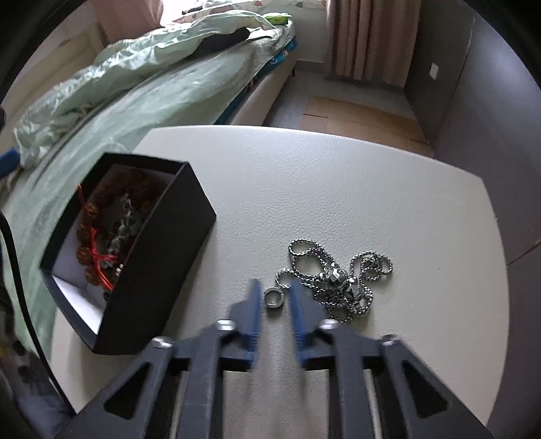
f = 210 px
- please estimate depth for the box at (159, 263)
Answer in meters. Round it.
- Looks like 0.10 m.
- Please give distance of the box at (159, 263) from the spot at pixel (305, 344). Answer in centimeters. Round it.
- I'd say 9 cm.
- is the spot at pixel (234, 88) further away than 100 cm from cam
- no
